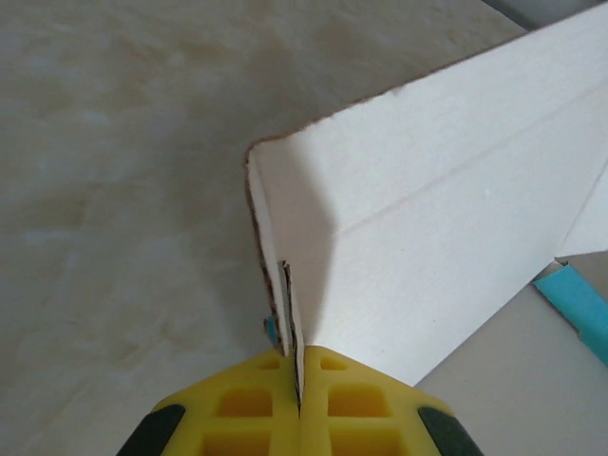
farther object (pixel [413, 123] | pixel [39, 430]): Pixel [39, 430].
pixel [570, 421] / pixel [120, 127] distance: 34 centimeters.
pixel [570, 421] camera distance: 23 centimeters.
